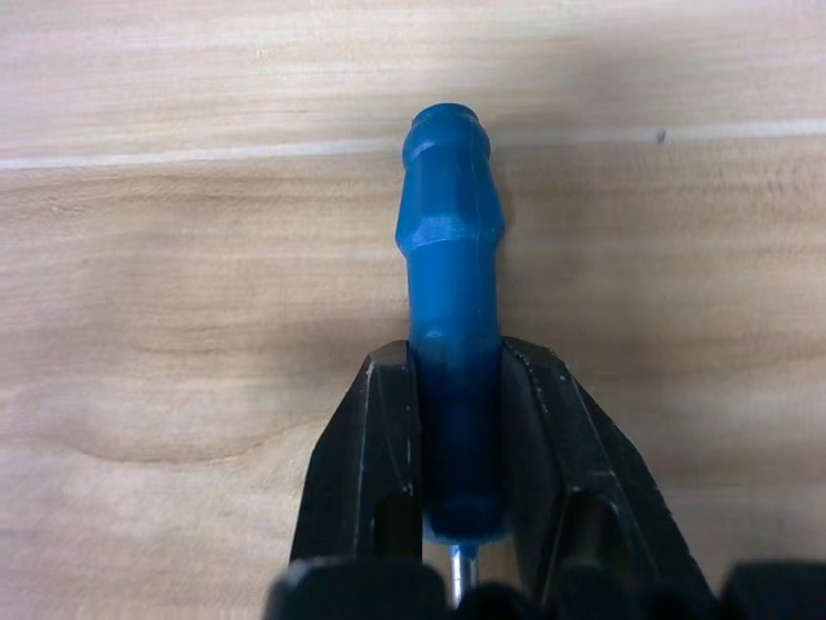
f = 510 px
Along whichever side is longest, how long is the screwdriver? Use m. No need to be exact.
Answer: Somewhere around 0.09 m.
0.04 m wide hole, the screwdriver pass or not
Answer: Yes
